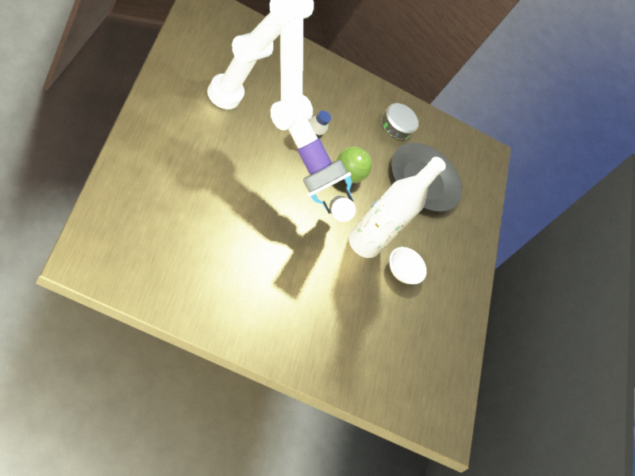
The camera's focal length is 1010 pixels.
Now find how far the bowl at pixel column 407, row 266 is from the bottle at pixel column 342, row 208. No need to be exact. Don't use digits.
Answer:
Twenty-seven centimetres.
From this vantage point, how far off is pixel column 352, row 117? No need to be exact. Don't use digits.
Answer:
Two hundred thirty-two centimetres.
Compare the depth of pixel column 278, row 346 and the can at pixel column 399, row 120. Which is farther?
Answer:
The can at pixel column 399, row 120.
